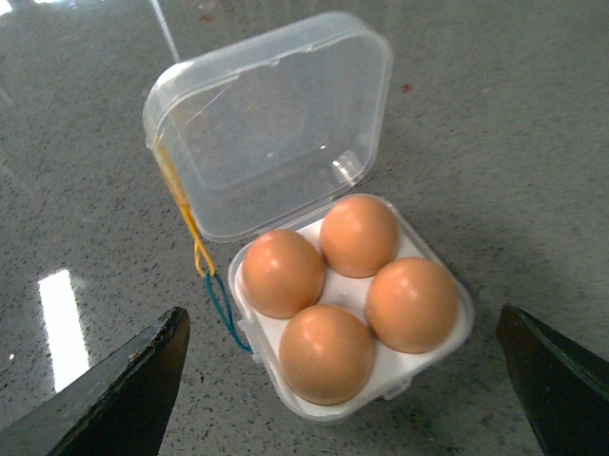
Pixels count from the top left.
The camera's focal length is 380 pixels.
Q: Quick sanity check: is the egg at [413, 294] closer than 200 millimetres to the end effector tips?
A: yes
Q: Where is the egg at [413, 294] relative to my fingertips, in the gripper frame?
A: right: 38 millimetres, down: 34 millimetres, forward: 50 millimetres
